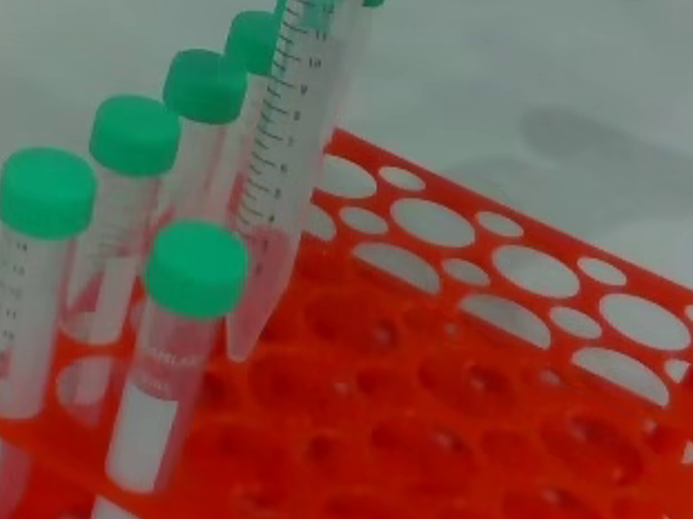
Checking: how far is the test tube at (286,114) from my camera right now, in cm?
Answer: Approximately 33.9 cm.
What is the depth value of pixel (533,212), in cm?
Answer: Approximately 56.5 cm.
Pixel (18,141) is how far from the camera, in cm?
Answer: Approximately 48.0 cm.
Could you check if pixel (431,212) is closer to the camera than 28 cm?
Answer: Nope.
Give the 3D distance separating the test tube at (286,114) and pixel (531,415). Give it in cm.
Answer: Approximately 10.9 cm.
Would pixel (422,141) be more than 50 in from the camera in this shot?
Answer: Nope.
